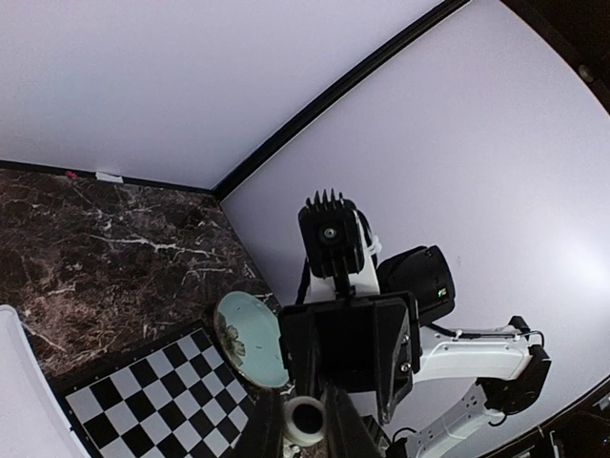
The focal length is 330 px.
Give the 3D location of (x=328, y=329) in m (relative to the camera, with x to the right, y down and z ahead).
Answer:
(0.021, 0.068, 0.217)

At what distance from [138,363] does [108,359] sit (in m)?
0.039

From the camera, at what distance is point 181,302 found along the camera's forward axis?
1.660 ft

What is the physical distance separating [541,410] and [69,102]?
3.801 ft

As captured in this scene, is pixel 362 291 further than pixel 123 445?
No

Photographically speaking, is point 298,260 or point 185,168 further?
point 298,260

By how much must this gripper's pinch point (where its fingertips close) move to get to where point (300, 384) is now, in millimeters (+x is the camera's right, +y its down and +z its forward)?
(0, 29, 72)

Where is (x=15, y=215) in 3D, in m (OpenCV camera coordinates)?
(-0.374, -0.020, 0.323)

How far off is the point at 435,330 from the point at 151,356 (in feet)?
1.156

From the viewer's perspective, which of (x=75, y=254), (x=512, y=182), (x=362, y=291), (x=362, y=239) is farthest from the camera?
(x=512, y=182)

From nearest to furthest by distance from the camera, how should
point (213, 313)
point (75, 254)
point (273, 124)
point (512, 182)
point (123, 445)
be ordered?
point (123, 445) < point (75, 254) < point (213, 313) < point (512, 182) < point (273, 124)

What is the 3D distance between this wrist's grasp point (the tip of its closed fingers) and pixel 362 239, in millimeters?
134

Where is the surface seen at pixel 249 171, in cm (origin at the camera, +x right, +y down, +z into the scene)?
(-12.9, -15.9, 87.1)

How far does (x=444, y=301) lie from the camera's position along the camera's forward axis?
28.2cm

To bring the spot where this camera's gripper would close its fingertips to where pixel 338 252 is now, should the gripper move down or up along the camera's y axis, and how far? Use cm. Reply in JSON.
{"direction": "up", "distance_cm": 4.0}

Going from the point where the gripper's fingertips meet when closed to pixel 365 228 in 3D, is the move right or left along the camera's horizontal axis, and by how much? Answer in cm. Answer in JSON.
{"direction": "right", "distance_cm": 4.4}

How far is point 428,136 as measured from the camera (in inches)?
27.81

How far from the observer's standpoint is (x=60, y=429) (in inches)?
8.52

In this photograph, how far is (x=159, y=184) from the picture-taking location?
661 millimetres

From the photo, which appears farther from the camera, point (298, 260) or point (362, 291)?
point (298, 260)

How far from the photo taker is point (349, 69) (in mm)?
750

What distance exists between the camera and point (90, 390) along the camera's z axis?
27.4 cm

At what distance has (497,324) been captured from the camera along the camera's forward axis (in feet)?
2.097

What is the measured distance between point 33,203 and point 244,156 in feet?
1.845

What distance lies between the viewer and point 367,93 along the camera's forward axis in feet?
2.501

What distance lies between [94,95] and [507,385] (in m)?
0.732

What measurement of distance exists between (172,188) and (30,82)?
16.32 inches
